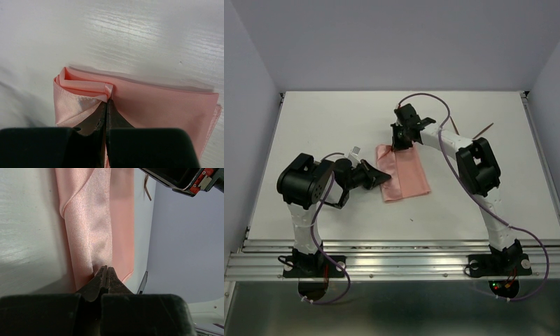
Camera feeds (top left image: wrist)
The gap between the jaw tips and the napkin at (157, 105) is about 2 in.
